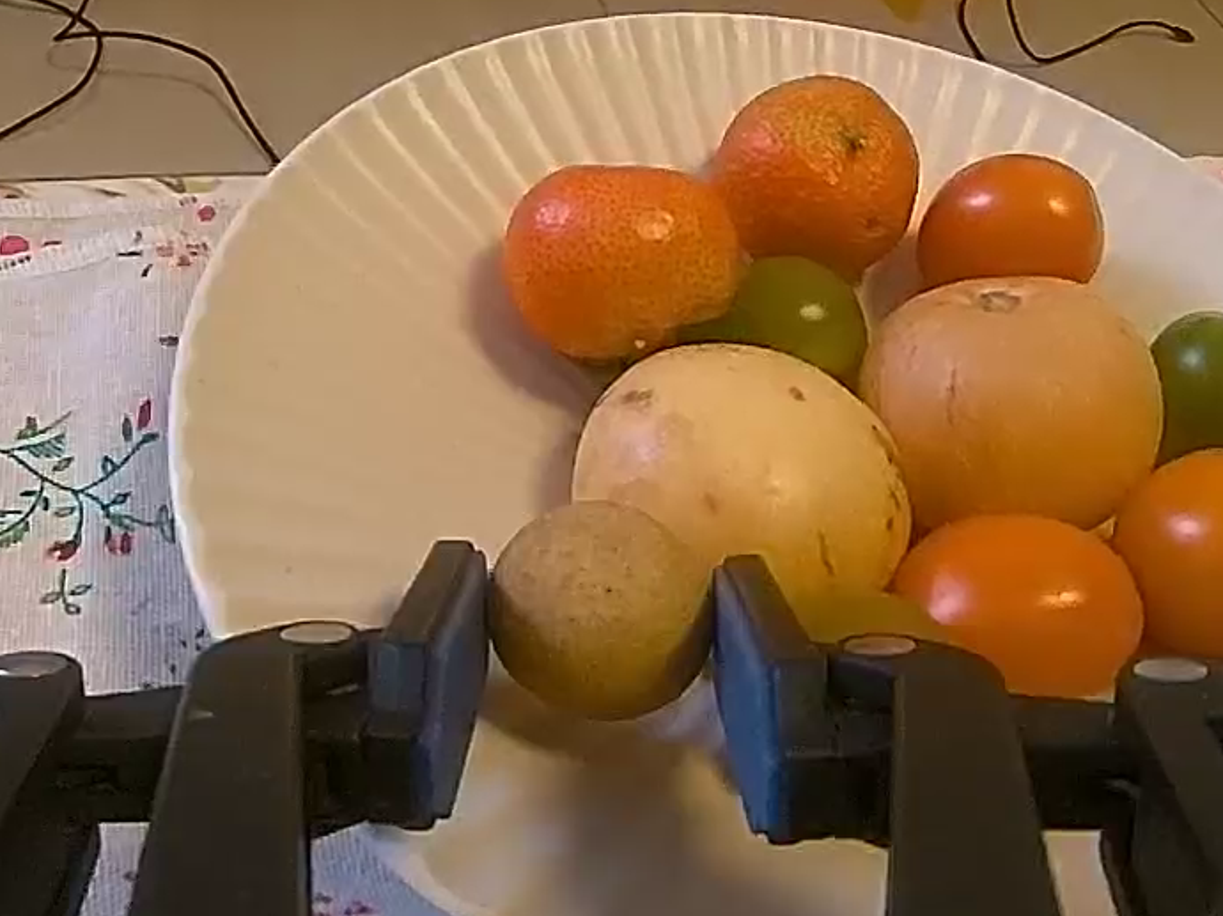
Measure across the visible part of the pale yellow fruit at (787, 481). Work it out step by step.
Physical size ~ 4.9 cm
Opposite edges: (611, 388), (907, 545)
Size in pixels = sqrt((907 - 611)**2 + (545 - 388)**2) = 335 px
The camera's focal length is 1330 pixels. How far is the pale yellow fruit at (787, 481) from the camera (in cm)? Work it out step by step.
Distance from the camera = focal length * physical size / size in pixels = 1330 * 4.9 / 335 = 19.5 cm
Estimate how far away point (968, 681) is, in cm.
9.7
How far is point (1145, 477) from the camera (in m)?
0.195
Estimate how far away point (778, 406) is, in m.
0.188
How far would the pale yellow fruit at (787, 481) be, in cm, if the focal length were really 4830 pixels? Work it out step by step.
Distance from the camera = focal length * physical size / size in pixels = 4830 * 4.9 / 335 = 70.6 cm
